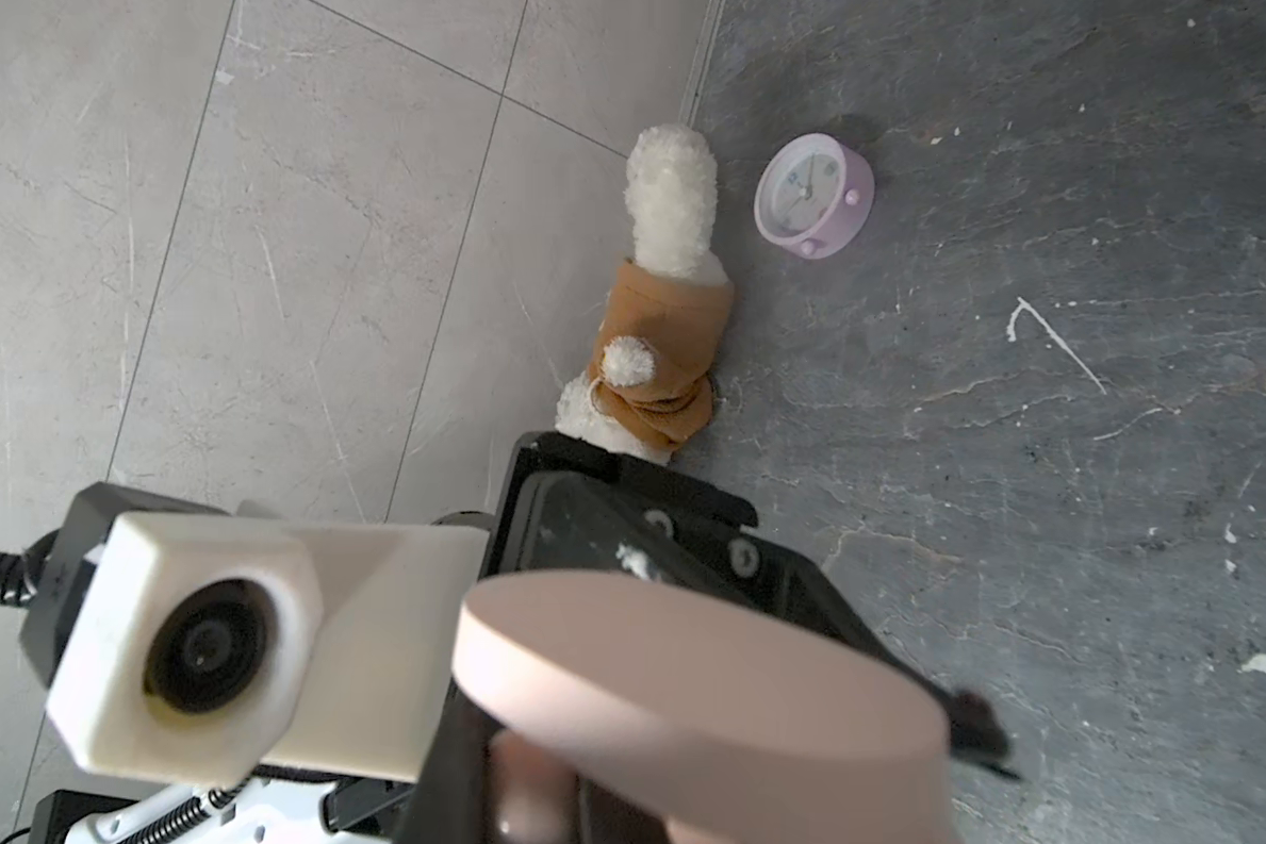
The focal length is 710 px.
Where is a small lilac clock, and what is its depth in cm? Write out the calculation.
Location: (814, 209)
Opposite edges: (763, 171), (863, 221)
Span in the image = √((863 - 763)² + (221 - 171)²) = 112 px
Real span ≈ 9.1 cm
Depth = focal length · real span / span in the image = 710 · 9.1 / 112 = 57.7 cm
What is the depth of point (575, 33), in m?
0.745
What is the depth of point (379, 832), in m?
0.267
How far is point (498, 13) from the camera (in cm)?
70.2
